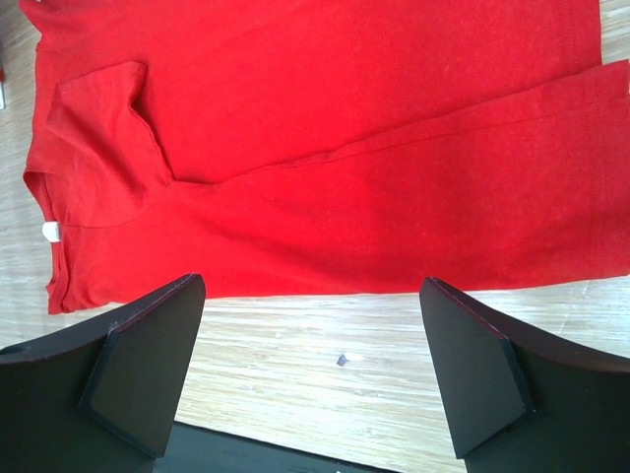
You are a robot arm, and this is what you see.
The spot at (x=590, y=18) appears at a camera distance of 0.220 m.
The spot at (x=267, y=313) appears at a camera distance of 0.355 m.
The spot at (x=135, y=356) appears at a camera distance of 0.095 m.
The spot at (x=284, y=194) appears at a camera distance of 0.329 m.
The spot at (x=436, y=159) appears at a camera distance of 0.268 m.
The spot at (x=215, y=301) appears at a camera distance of 0.384 m.
